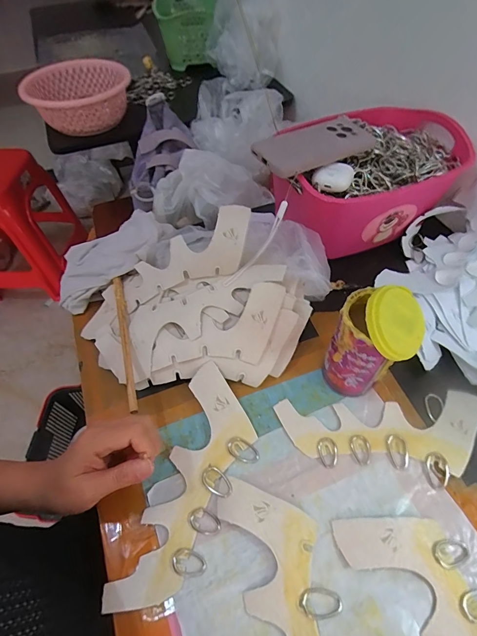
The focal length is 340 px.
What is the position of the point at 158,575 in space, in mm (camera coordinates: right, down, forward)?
(-71, 227, 296)

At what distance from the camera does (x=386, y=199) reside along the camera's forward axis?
432mm

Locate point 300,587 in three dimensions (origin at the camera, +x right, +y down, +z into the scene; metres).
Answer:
(0.052, 0.229, 0.286)

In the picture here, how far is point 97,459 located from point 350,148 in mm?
458

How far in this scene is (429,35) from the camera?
0.958 meters

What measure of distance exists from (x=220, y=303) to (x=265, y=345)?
75 millimetres

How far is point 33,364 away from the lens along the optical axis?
4.172 feet

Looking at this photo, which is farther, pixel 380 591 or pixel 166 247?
pixel 166 247

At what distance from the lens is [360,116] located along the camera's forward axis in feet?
1.741

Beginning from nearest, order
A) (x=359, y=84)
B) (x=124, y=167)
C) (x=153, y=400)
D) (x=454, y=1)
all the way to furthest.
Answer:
(x=153, y=400) < (x=454, y=1) < (x=359, y=84) < (x=124, y=167)

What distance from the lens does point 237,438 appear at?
0.360 metres

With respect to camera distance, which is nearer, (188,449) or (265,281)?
(188,449)

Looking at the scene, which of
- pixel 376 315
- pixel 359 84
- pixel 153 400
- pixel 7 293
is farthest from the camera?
pixel 7 293

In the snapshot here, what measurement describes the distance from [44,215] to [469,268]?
1.661 m

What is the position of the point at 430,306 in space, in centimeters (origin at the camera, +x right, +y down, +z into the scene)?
(25.4, -1.5, 44.3)

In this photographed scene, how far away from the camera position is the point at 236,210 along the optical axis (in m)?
0.413

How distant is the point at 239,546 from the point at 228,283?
0.278 meters

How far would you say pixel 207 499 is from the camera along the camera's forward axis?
33.0 centimetres

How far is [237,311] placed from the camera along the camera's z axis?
15.97 inches

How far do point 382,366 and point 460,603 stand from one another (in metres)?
0.201

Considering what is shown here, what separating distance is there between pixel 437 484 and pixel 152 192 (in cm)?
56.5

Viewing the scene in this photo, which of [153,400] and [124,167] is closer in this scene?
[153,400]

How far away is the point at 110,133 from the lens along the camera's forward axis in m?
0.793
